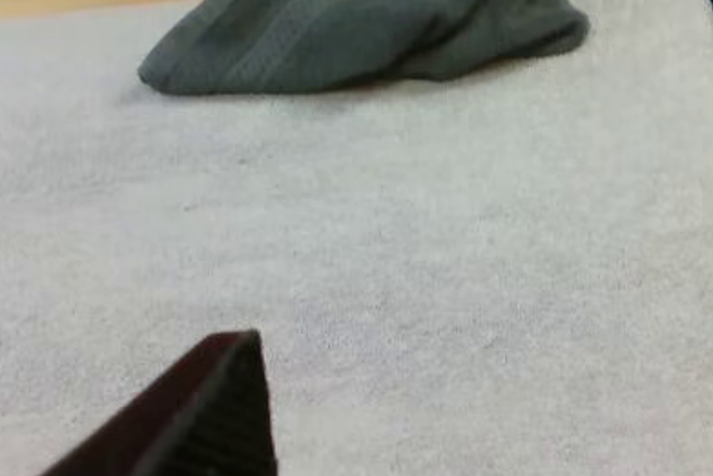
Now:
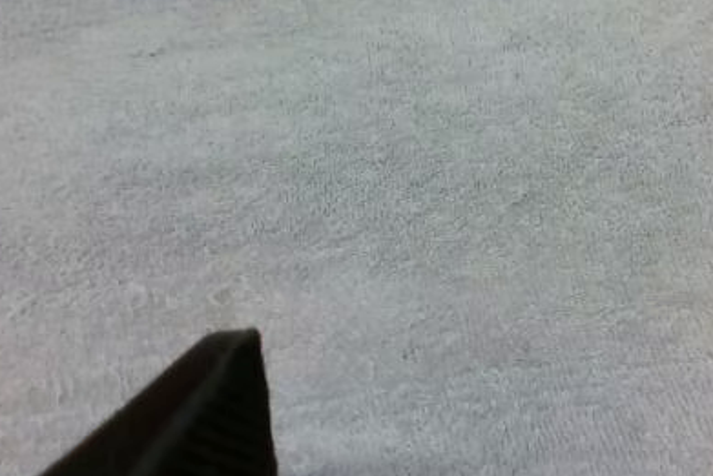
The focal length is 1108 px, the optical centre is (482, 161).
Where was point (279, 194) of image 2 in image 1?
[291, 330]
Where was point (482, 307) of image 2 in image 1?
[456, 430]
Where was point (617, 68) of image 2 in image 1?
[571, 239]
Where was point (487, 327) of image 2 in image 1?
[460, 446]
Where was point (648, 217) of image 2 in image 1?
[591, 363]
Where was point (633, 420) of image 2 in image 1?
out of view
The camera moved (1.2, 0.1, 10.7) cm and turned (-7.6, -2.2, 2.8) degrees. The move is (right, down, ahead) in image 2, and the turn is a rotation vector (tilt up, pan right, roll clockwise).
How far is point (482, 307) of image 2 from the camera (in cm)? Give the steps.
Same point in image 1: (456, 430)
Lens distortion: small
With the camera's turn undone = (456, 430) rotated by (7.6, 2.2, -2.8) degrees = (508, 278)
Disparity in y = 278 − 307 = -29 px
Pixels from centre = 278 − 161 = 117 px
Depth = (focal length × move down − pixels from centre × move ahead) ÷ disparity = (1108 × 0.1 − 117 × 10.7) ÷ (-29) = (110.8 − 1251.9) ÷ (-29) = -1141.1 ÷ (-29) = 39.3 cm
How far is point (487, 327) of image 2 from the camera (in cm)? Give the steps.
Same point in image 1: (460, 446)
Lens distortion: small
With the camera's turn undone = (460, 446) rotated by (7.6, 2.2, -2.8) degrees = (513, 293)
Disparity in y = 293 − 327 = -34 px
Pixels from centre = 293 − 161 = 132 px
Depth = (focal length × move down − pixels from centre × move ahead) ÷ disparity = (1108 × 0.1 − 132 × 10.7) ÷ (-34) = (110.8 − 1412.4) ÷ (-34) = -1301.6 ÷ (-34) = 38.3 cm
